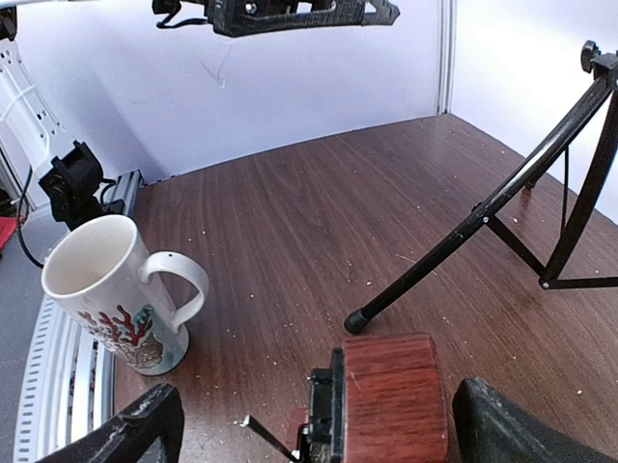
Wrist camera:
**Question:** Drag the mug horizontally toward the nearest side edge of the frame. Which of its sides is at the back, left or right?
**Answer:** right

**Question:** To hide the mug, which half of the photo should you cover, the left or right?
**Answer:** left

